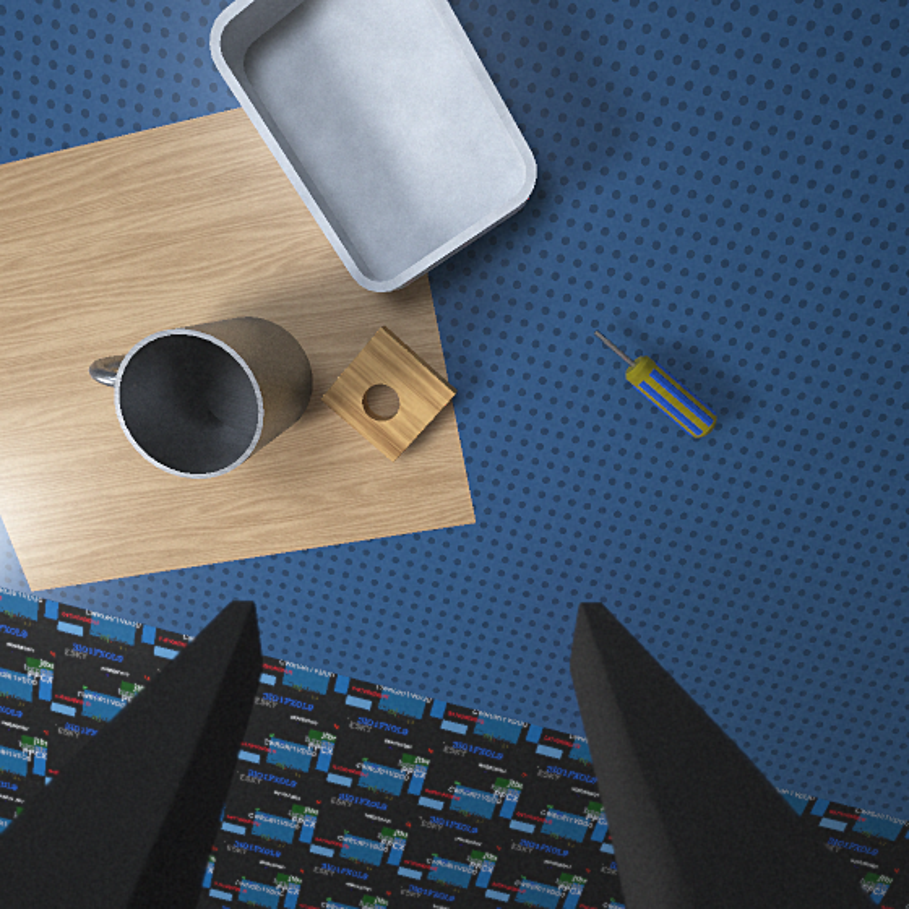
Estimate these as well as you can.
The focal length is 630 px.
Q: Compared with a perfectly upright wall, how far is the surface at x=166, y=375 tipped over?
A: 0°
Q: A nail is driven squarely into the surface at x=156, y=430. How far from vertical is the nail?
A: 90°
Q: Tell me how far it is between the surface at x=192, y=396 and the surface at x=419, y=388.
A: 0.17 metres
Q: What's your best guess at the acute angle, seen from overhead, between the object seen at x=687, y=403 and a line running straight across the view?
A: 39°
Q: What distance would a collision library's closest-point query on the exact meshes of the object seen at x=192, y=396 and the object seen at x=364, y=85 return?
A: 0.07 metres
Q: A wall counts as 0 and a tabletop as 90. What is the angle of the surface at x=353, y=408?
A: 89°
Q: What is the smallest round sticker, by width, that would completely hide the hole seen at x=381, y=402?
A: 0.03 metres
